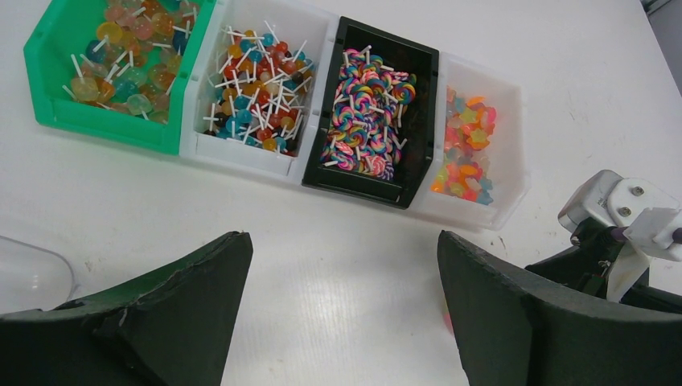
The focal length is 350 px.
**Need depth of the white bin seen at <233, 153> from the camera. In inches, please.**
13.5 inches or so.

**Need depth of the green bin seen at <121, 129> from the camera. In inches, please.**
12.8 inches or so.

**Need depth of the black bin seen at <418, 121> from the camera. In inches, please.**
15.4 inches or so.

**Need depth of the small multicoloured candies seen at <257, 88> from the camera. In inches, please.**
15.1 inches or so.

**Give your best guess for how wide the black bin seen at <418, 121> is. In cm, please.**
Probably around 12.1 centimetres.

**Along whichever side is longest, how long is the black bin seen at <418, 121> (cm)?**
About 18.6 centimetres, I think.

